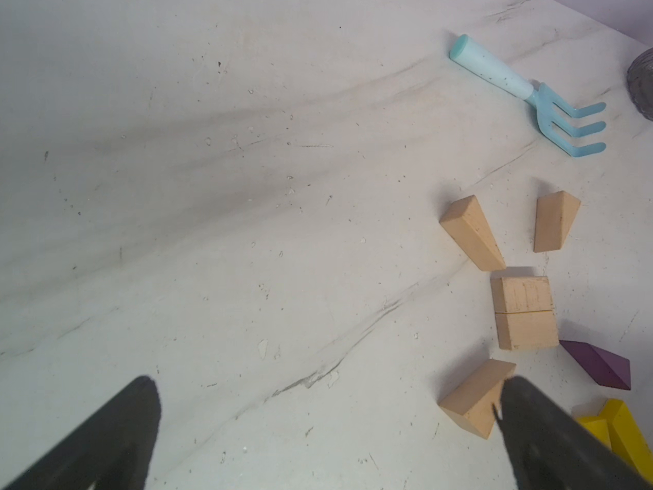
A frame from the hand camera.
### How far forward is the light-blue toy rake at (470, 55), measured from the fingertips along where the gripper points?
around 12.7 in

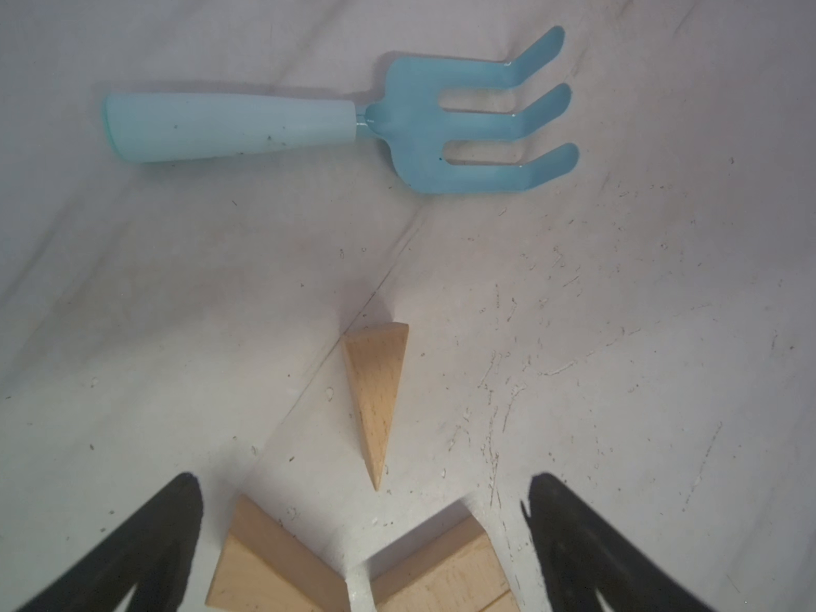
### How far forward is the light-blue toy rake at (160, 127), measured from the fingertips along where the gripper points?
around 3.7 in

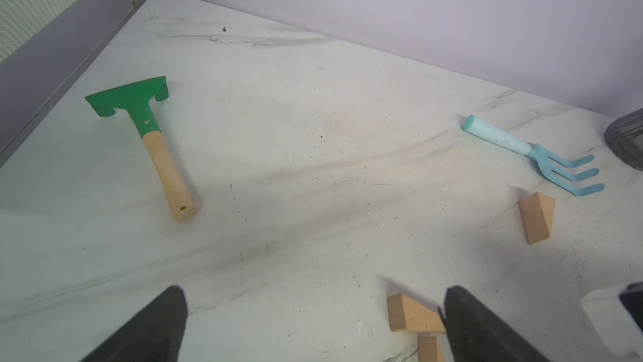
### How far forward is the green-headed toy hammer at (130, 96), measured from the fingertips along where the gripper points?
around 7.9 in

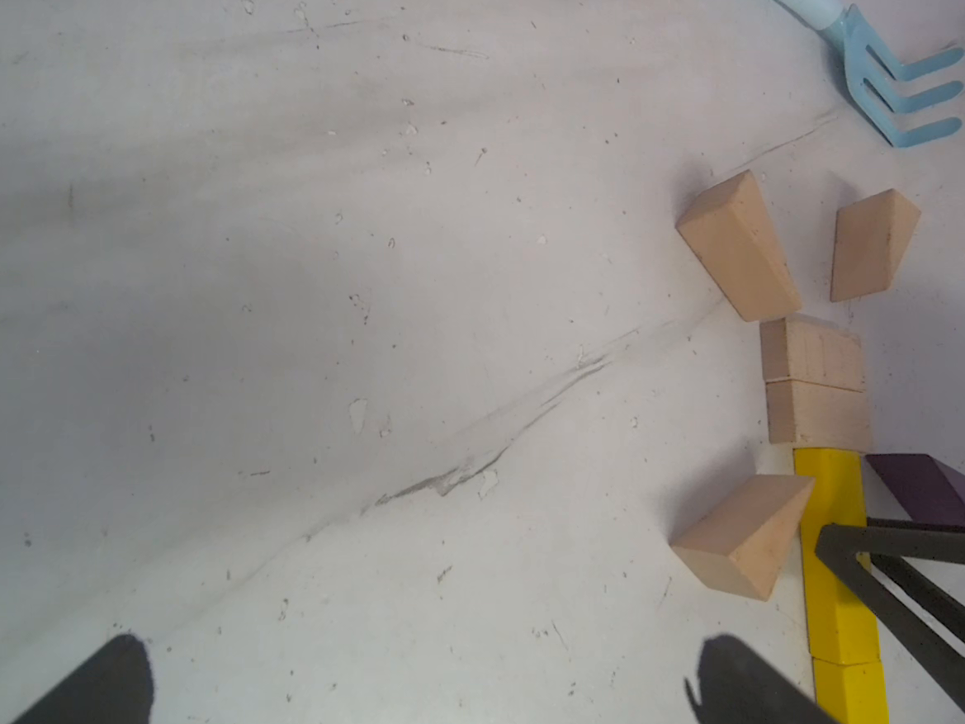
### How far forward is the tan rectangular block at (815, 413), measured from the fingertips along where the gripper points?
around 6.7 in

